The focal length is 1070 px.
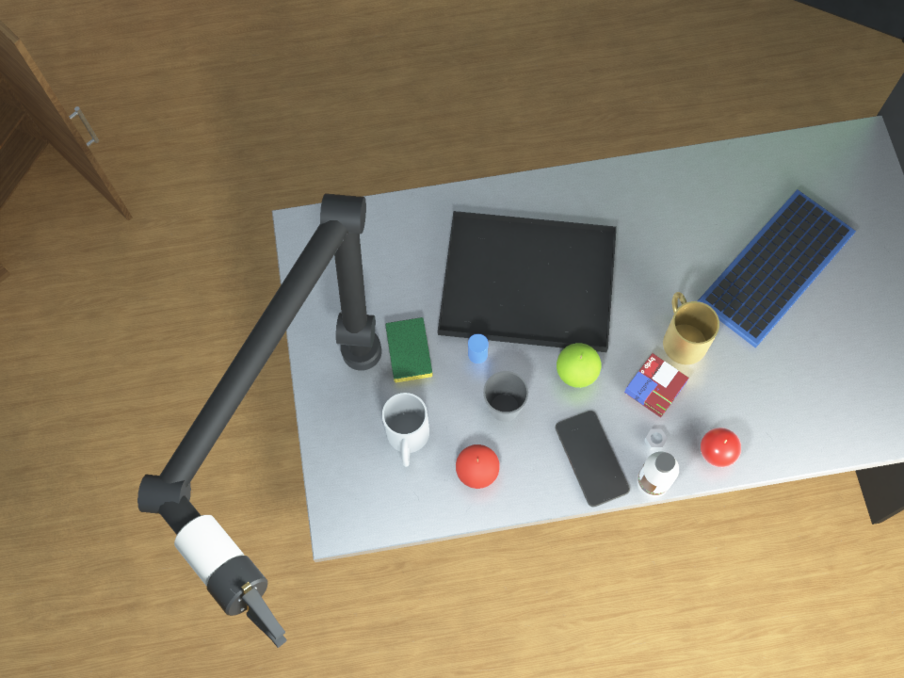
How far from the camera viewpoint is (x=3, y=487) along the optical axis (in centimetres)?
246.8

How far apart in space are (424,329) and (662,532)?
0.870m

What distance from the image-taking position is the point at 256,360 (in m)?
1.505

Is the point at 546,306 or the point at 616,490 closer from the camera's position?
the point at 616,490

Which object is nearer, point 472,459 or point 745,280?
point 472,459

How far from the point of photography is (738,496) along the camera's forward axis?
2.428 m

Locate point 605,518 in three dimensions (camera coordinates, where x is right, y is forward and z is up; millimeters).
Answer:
(348, 2416, -406)

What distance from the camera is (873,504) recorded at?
7.791ft

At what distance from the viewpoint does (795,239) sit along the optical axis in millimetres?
1932

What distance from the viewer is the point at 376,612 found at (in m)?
2.349

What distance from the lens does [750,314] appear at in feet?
6.167

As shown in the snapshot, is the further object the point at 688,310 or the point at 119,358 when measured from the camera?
the point at 119,358

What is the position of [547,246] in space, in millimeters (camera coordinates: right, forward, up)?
(175, 1951, 169)

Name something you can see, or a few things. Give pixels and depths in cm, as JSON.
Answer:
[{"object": "tray", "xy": [528, 281], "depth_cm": 192.7}, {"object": "cylinder", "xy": [477, 348], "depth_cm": 182.6}]

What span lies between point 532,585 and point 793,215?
0.982 m

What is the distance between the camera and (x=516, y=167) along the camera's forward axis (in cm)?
275.2

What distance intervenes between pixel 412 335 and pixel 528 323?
0.208 meters

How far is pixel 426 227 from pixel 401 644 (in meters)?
0.941
